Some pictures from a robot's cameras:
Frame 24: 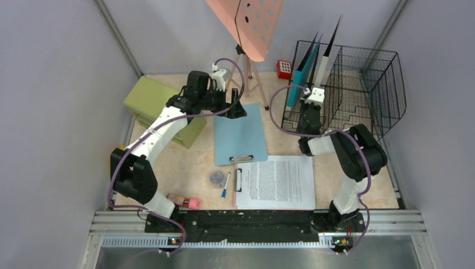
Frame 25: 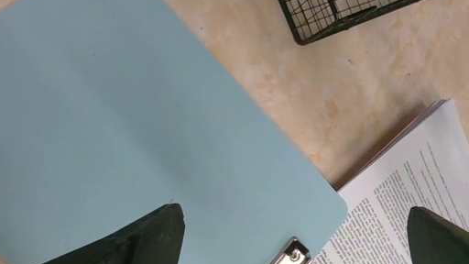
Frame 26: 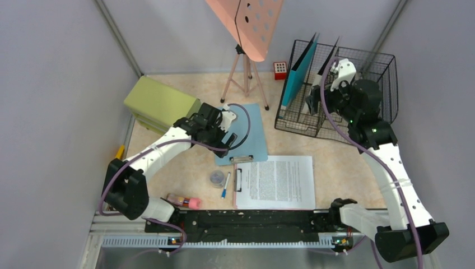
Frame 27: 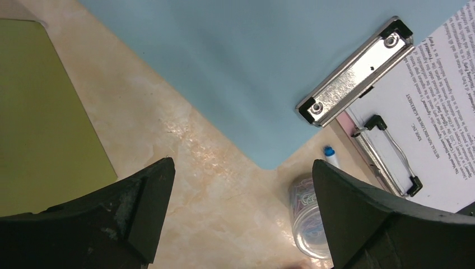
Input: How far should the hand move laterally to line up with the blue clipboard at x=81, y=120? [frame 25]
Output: Maybe 16.0 cm left.
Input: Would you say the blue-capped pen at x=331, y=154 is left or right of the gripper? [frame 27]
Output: The blue-capped pen at x=331, y=154? right.
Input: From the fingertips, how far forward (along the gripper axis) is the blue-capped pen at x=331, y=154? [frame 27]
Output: About 5.3 cm.
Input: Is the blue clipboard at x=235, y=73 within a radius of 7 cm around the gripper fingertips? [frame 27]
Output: No.
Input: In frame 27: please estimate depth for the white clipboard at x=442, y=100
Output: 20.6 cm.
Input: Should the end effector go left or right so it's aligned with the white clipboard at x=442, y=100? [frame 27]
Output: My answer: right.
